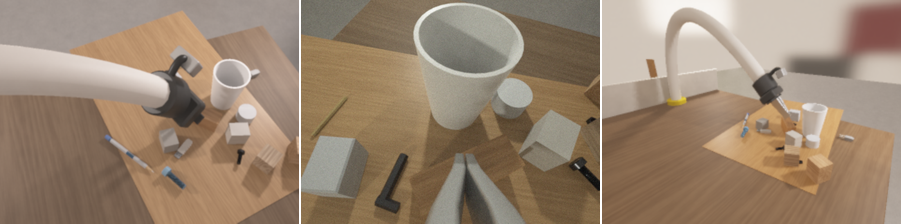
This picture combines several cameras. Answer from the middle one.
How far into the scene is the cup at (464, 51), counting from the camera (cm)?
17.2 cm
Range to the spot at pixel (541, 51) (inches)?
10.5 in
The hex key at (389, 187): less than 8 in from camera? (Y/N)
Y
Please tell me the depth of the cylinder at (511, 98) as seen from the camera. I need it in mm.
189 mm
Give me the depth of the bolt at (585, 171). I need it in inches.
6.8 in
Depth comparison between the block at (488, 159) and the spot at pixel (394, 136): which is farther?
the spot at pixel (394, 136)
